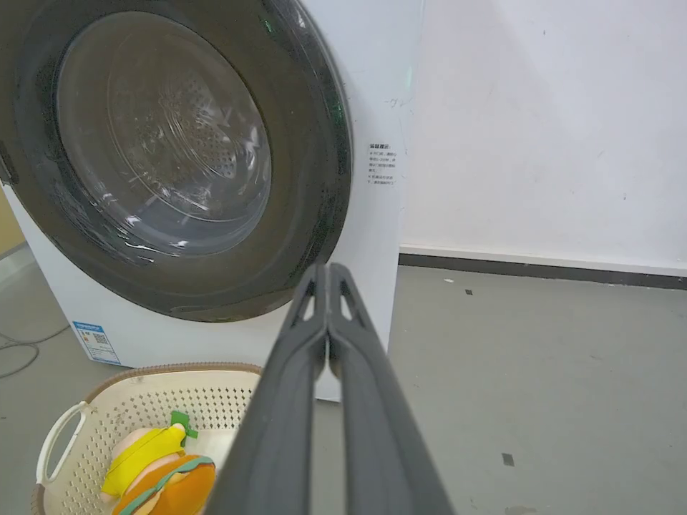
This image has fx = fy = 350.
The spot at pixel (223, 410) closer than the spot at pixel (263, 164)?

No

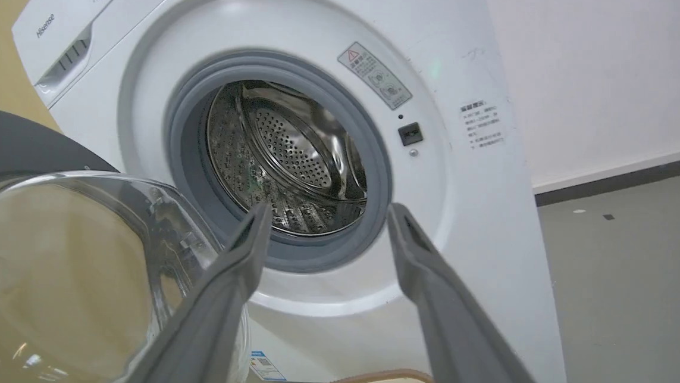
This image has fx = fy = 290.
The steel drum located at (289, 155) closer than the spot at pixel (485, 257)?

No

